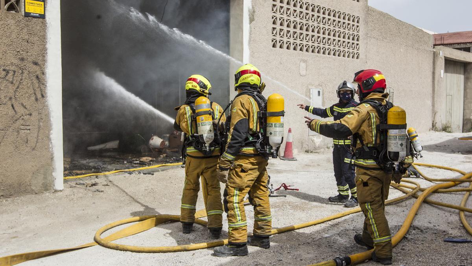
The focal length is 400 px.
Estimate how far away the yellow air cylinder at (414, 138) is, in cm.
469.1
